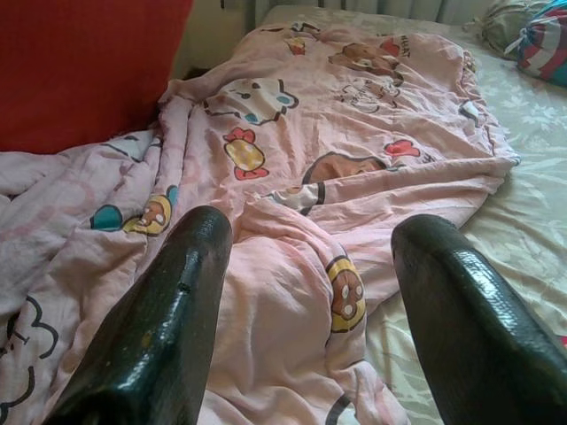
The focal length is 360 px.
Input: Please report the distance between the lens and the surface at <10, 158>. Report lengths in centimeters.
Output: 43.2 centimetres
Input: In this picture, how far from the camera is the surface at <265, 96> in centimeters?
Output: 75.9 centimetres
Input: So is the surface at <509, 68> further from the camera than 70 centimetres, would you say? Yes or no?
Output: yes
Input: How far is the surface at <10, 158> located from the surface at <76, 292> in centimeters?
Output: 20.2 centimetres
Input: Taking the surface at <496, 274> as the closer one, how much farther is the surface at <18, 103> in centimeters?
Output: 35.3 centimetres
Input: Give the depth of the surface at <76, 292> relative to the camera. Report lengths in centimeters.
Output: 36.7 centimetres
